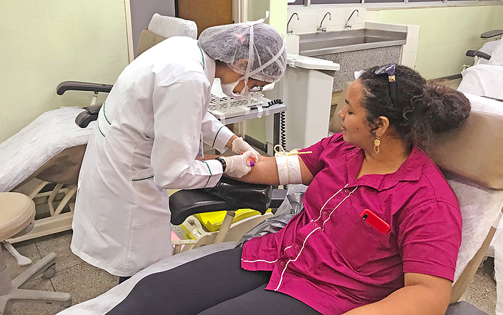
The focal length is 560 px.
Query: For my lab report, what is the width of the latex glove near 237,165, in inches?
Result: 4.4 inches
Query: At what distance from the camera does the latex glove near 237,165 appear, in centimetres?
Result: 184.5 centimetres
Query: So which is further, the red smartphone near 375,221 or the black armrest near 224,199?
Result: the black armrest
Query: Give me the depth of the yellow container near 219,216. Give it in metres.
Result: 2.278 metres
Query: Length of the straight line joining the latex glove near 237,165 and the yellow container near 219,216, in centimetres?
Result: 49.1 centimetres
